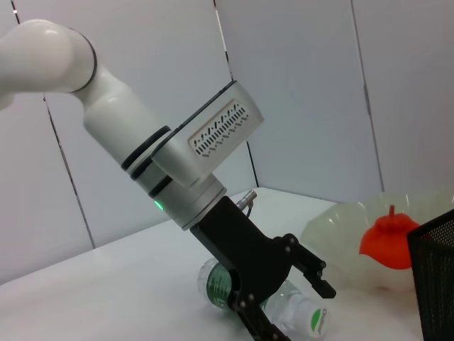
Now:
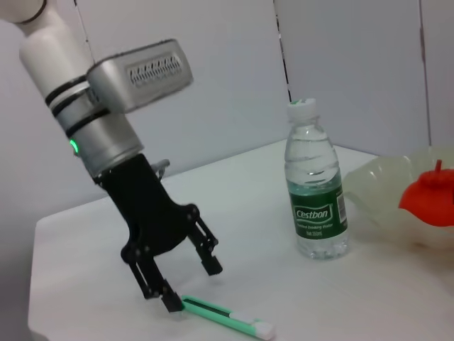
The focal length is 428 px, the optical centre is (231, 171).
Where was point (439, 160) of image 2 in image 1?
[392, 205]
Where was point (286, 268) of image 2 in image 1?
hidden
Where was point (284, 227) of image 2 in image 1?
hidden
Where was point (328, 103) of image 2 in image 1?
[284, 154]
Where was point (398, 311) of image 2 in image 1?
out of view
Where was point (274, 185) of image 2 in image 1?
hidden
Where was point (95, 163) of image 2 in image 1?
moved
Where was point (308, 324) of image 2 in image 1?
out of view
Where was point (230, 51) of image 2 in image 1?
[188, 108]
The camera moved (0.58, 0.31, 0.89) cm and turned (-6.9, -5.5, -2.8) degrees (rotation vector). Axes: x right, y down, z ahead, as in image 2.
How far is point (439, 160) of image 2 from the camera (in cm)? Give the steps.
In image 1: (392, 205)
Lens distortion: small
Corrected for the turn = (392, 205) rotated by (6.9, 5.5, 2.8) degrees = (439, 163)
Parallax in y = 163 - 160 = 3 px, too small to triangulate
Estimated depth ≈ 47.5 cm
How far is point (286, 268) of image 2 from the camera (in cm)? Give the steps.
In image 1: hidden, so can't triangulate
Estimated depth ≈ 48.7 cm
